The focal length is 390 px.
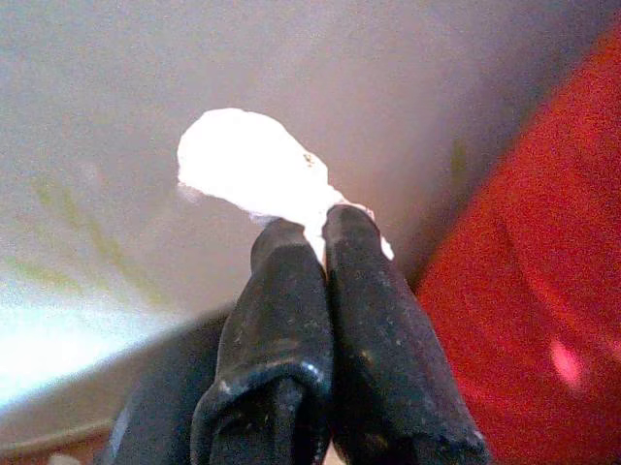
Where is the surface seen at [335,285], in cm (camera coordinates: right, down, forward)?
(0.5, 0.9, 6.6)

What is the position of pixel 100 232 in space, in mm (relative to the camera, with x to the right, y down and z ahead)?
(-115, 0, 217)

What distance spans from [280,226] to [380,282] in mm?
28

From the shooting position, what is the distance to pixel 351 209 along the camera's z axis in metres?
0.090

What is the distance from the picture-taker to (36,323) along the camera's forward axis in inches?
10.61

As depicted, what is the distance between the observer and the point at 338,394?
2.35 inches

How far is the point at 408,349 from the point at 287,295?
0.020 metres

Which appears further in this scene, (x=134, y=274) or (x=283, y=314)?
(x=134, y=274)

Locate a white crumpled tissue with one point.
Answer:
[247, 164]

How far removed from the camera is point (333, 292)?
6.6 centimetres

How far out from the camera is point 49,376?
0.334 meters

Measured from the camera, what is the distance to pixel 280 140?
10.9cm

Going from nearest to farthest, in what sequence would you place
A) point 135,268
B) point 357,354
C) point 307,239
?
1. point 357,354
2. point 307,239
3. point 135,268

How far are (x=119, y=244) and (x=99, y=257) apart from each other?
1.7cm

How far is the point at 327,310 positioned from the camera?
62mm

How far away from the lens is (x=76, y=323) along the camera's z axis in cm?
28.3

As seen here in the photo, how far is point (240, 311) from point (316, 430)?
0.070 feet
